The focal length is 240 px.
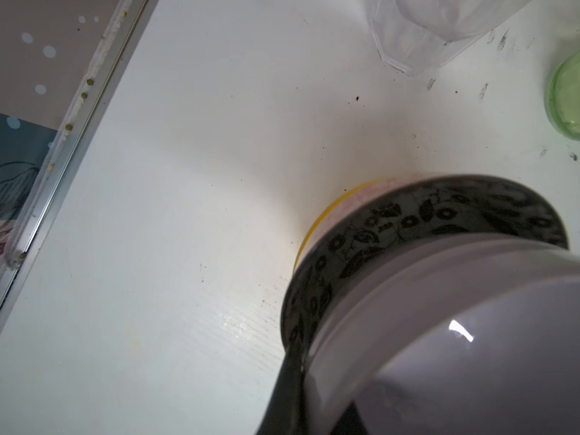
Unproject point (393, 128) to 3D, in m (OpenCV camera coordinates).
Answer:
(0.077, -0.062, 0.175)

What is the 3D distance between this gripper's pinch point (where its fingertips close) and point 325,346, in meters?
0.02

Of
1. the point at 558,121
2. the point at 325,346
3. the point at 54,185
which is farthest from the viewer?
the point at 54,185

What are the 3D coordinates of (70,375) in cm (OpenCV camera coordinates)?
(-16.6, 11.2, 20.2)

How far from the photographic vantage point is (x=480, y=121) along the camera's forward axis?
0.17 metres

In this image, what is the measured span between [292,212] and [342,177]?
0.04 metres

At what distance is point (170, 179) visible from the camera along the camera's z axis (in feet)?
0.62

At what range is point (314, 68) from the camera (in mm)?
177

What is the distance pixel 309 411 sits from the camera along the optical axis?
0.07 meters

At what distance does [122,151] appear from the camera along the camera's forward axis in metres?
0.19

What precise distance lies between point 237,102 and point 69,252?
16.4 centimetres

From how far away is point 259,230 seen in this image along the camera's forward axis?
7.34 inches

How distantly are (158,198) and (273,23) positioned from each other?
0.15 meters

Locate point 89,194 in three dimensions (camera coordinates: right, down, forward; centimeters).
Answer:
(-14.8, -1.6, 19.4)

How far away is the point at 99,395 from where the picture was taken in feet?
0.66

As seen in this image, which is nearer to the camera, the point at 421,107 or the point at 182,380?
the point at 421,107

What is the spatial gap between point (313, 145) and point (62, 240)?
199 mm

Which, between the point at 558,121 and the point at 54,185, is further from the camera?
the point at 54,185

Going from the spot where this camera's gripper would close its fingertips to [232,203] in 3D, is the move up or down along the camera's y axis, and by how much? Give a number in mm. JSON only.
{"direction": "up", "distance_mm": 59}

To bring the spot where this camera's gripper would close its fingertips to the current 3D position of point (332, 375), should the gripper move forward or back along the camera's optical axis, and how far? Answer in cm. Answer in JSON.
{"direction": "back", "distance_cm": 2.8}

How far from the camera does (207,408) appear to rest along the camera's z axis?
196 millimetres

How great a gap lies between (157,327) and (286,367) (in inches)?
6.12

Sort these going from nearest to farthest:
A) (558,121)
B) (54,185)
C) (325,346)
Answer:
1. (325,346)
2. (558,121)
3. (54,185)

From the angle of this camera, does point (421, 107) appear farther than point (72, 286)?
No

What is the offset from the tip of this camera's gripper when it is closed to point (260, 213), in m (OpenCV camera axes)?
(-0.028, -0.052, 0.091)

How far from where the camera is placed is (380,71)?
17.4cm

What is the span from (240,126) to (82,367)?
0.684 feet
